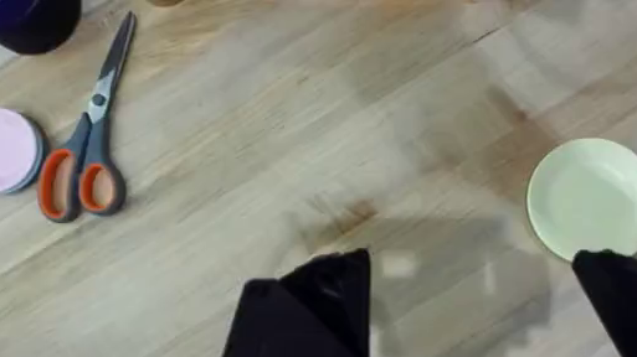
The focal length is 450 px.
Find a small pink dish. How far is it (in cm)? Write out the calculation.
Position in the image: (8, 141)
Edge pixels: (9, 110), (9, 191)
Apparent size = 191 - 110 = 81 px
Actual size ≈ 7.6 cm
Depth = focal length · actual size / apparent size = 450 · 7.6 / 81 = 42.2 cm
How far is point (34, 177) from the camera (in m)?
0.424
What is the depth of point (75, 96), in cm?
43.7
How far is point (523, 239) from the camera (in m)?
0.409
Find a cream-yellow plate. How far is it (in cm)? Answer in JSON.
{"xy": [592, 198], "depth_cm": 40.5}
